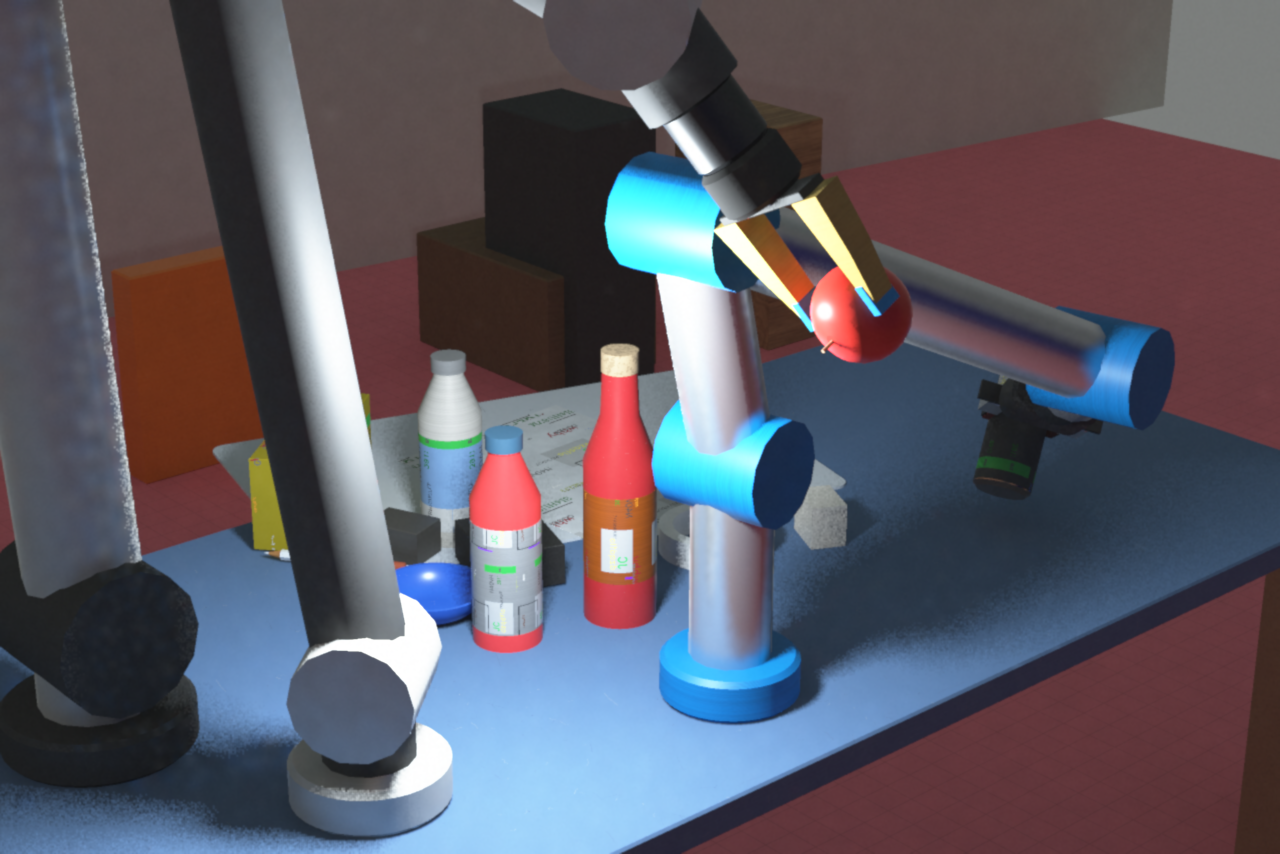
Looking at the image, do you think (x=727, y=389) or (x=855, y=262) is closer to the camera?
(x=855, y=262)

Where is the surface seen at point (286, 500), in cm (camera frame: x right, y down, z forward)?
(-23.4, 4.9, 152.5)

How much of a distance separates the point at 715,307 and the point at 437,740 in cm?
36.5

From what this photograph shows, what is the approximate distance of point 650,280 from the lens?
4922mm

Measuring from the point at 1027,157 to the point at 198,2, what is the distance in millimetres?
5525

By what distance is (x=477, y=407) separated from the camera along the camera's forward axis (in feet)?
6.545

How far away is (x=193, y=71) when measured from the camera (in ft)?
4.672

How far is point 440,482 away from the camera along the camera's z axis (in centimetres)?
199.7

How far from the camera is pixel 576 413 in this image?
7.621 ft

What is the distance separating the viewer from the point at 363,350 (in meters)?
5.149

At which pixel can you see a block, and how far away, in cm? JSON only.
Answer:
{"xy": [412, 535], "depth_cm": 197.2}

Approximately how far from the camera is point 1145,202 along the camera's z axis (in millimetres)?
6281

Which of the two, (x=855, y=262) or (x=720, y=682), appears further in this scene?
(x=720, y=682)

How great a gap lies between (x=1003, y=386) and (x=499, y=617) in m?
0.495

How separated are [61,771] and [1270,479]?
3.804 feet

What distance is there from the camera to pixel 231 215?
1452 millimetres

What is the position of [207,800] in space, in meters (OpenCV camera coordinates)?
(-0.306, 0.264, 1.627)

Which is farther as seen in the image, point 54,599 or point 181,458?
point 181,458
